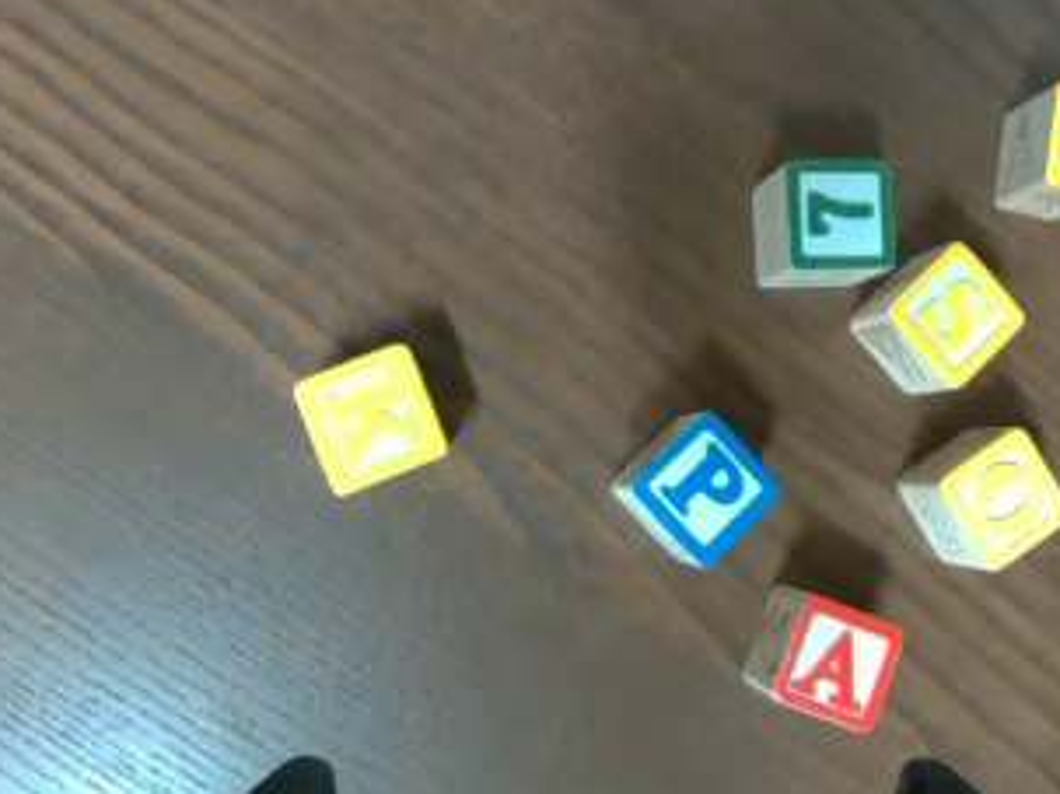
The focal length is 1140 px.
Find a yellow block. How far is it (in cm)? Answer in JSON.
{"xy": [365, 403], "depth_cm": 28.1}
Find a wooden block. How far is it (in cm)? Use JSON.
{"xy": [981, 491], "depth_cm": 30.7}
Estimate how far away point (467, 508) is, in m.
0.315
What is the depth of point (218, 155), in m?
0.307
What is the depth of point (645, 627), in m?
0.322
